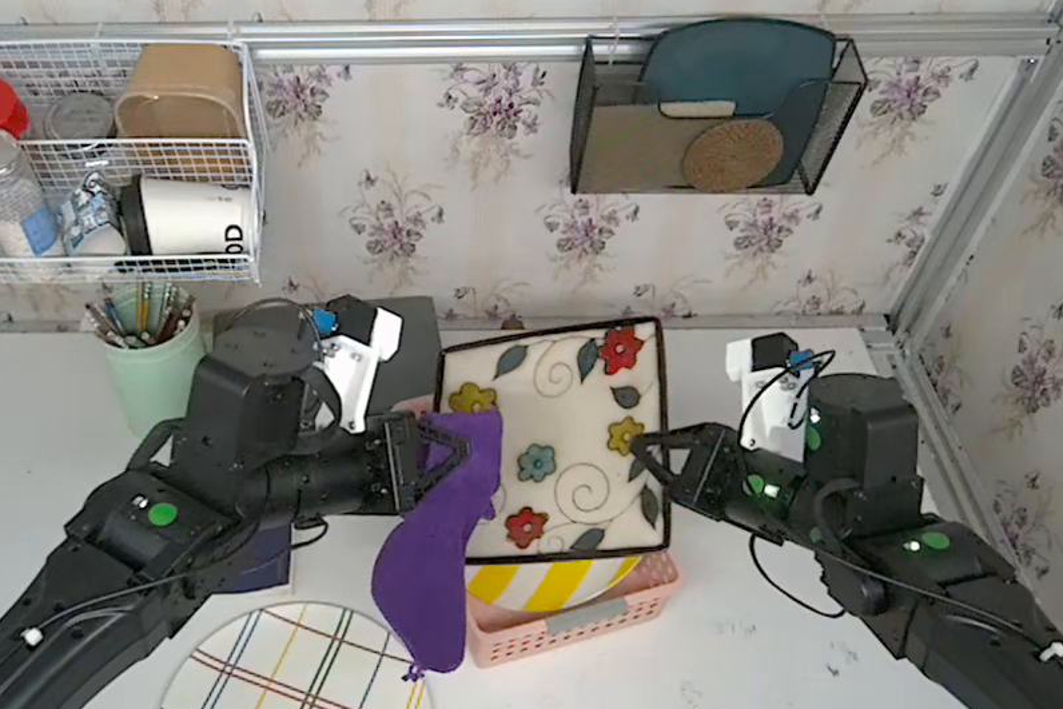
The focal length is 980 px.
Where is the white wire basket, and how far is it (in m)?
(56, 160), 0.950 m
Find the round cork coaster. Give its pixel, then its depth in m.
(725, 155), 0.993 m
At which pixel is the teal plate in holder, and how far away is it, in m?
(772, 71), 0.961 m
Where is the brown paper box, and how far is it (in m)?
(179, 90), 0.890 m
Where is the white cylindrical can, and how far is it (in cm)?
(182, 216), 95.2 cm
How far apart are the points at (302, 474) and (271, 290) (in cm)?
66.5
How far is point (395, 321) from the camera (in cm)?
67.2
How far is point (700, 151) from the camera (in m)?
0.987
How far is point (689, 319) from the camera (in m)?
1.263
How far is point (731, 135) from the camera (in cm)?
97.0
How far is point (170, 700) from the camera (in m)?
0.907
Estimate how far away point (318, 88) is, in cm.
104.1
